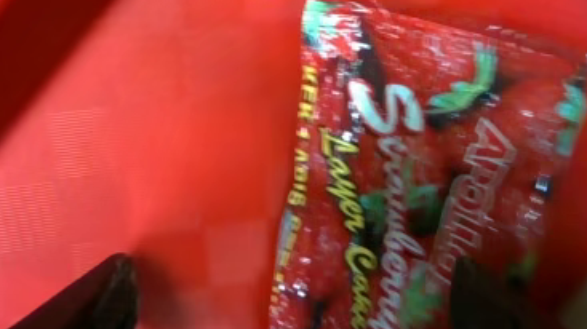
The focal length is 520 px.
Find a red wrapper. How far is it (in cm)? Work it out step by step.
Location: (442, 107)
Edges: (291, 187), (541, 215)
Apparent size = √((541 - 291)² + (215 - 187)²) = 252 px
True size ≈ 5.2 cm
Distance from the camera = focal length × true size / apparent size = 520 × 5.2 / 252 = 10.7 cm
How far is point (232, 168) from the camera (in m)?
0.102
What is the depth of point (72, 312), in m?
0.070
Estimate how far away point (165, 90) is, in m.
0.098
